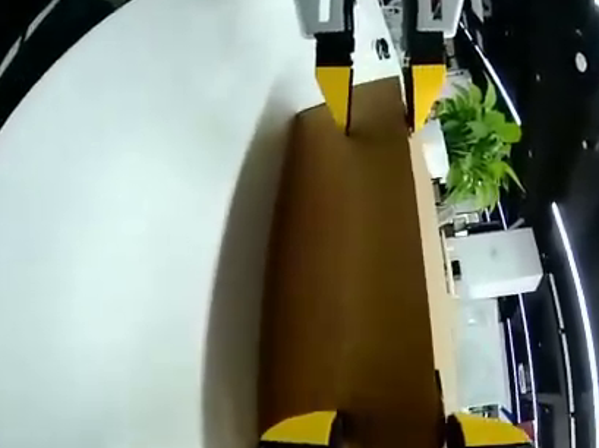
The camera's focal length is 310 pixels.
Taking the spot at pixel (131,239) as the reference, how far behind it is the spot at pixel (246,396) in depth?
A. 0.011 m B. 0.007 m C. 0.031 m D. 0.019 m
C. 0.031 m
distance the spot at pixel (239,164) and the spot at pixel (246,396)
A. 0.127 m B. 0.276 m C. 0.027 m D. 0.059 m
A. 0.127 m
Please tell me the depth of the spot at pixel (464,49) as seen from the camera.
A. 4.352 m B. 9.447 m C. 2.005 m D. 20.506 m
A. 4.352 m
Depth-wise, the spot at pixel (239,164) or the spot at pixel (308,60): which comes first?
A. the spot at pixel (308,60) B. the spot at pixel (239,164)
B. the spot at pixel (239,164)
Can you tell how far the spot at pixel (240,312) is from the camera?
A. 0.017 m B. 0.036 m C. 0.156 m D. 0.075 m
C. 0.156 m
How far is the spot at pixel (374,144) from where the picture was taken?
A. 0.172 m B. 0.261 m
A. 0.172 m
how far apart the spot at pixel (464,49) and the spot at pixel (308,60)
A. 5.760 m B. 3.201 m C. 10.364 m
A. 5.760 m
